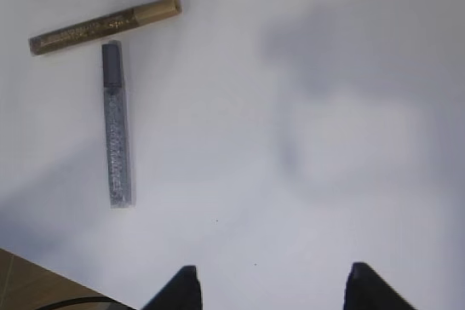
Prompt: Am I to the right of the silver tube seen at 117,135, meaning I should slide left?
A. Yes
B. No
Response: A

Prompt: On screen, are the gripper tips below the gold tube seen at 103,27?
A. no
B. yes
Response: B

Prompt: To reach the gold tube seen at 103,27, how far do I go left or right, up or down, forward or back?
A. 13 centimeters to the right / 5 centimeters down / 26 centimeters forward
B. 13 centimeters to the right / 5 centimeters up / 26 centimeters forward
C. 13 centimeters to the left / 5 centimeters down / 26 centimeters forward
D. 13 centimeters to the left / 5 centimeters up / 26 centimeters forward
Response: D

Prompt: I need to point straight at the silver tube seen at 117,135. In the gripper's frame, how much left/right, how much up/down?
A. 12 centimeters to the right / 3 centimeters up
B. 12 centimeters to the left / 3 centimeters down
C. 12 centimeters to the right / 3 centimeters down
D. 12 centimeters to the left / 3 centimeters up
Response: B

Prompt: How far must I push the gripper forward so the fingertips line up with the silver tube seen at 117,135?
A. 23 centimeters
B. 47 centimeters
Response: A

